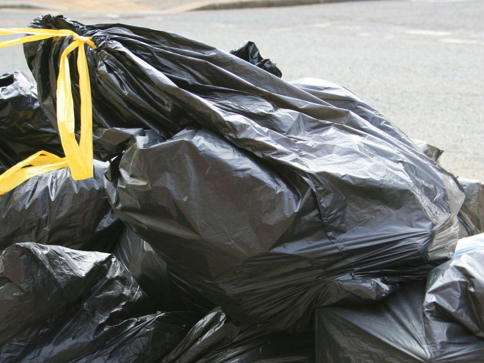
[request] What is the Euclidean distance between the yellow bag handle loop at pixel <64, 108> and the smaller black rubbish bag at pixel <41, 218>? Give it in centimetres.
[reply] 31.1 centimetres.
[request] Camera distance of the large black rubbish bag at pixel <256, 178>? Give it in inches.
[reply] 56.1 inches.
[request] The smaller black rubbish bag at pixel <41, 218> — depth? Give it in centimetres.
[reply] 177.1 centimetres.
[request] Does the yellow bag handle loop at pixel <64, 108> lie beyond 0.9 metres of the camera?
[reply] Yes.
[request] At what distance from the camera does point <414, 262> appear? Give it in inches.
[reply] 59.2 inches.
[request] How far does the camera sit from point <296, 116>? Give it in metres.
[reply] 1.568 metres.
